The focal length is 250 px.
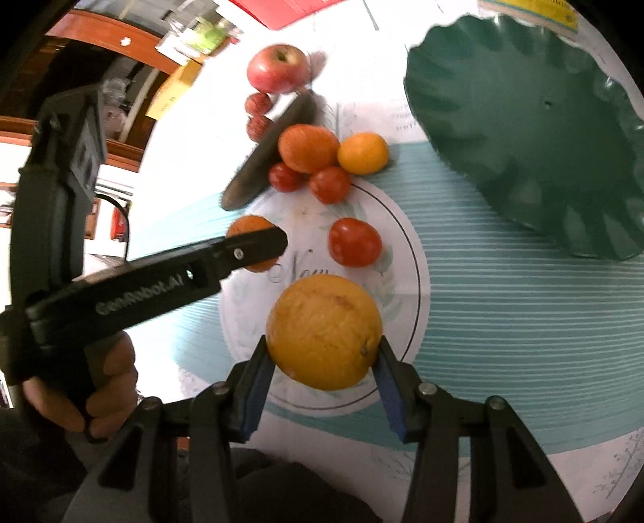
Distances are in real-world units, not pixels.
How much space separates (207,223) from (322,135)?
0.588ft

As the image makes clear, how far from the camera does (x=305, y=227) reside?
195mm

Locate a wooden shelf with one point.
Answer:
(100, 36)

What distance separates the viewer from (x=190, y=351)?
274mm

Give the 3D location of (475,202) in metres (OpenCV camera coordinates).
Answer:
(0.099, -0.048, 0.132)

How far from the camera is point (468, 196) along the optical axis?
0.441 feet

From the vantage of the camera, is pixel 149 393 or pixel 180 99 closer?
pixel 149 393

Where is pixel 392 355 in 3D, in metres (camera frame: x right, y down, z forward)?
(0.028, 0.032, 0.094)

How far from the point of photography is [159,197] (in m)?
0.361

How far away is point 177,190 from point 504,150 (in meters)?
0.412

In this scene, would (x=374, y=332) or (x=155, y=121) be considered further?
(x=155, y=121)

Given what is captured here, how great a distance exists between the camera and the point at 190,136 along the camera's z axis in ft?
1.075

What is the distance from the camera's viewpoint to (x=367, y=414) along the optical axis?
16.0 cm

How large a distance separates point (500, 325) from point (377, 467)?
14.2 centimetres

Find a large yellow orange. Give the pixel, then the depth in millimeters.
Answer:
(324,330), 87 millimeters

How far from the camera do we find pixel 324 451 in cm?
17.4

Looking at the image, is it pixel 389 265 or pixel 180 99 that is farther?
pixel 180 99

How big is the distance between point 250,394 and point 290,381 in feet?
0.424

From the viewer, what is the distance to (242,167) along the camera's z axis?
19.8cm
